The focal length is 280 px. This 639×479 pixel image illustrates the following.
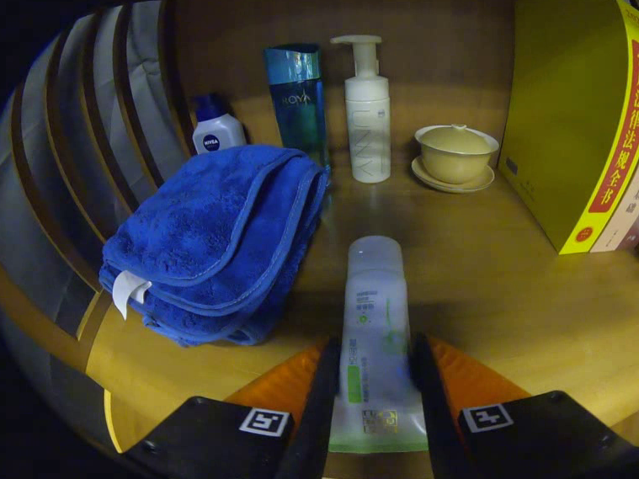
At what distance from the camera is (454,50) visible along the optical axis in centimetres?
18.6

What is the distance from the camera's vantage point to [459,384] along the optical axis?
0.078m

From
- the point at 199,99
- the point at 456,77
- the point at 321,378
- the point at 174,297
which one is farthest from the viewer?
the point at 199,99

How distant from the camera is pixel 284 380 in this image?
0.097 meters

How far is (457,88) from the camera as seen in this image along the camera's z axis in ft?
0.738

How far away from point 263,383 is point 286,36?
32.2cm

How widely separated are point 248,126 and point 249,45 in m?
0.120

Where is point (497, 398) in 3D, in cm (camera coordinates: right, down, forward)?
(5.4, 6.1, 6.1)

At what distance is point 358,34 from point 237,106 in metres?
0.164

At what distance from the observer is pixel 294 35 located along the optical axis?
207 millimetres

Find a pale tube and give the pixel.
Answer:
(374, 342)

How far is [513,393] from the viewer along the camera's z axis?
0.061 metres

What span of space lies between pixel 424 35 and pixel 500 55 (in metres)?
0.086

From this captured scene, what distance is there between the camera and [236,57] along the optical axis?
23.2 centimetres

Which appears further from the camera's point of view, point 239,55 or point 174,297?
point 239,55

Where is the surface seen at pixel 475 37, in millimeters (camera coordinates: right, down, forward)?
(138, -234, 167)

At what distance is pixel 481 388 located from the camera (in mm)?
71
